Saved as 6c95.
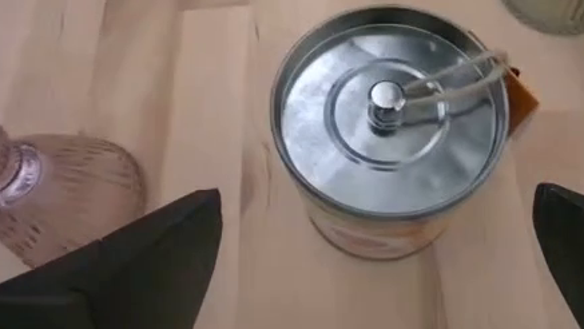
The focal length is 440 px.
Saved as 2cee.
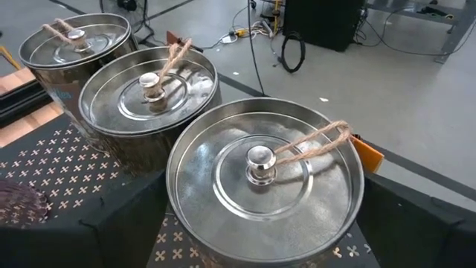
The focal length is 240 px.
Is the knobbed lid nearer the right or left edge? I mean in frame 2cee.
left
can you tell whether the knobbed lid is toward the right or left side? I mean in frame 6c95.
right
